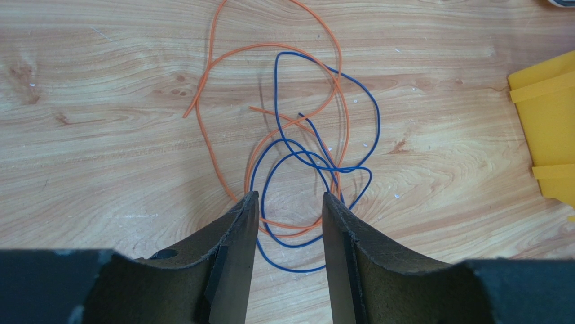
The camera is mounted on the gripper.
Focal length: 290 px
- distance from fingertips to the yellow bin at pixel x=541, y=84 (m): 0.31
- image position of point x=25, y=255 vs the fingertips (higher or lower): lower
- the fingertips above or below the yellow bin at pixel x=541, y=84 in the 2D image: below
